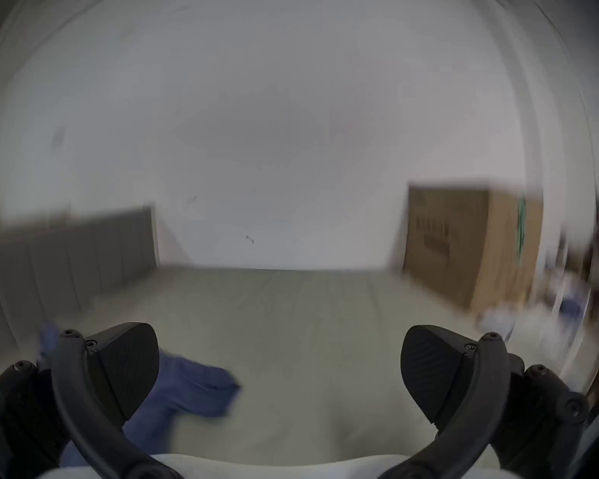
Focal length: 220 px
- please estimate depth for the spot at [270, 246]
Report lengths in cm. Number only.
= 118.2
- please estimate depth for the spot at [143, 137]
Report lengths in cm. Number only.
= 97.5
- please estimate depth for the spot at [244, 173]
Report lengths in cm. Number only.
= 108.3
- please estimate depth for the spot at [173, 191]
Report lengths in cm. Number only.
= 107.5
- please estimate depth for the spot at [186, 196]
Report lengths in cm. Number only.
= 108.8
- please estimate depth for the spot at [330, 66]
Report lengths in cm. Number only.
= 96.4
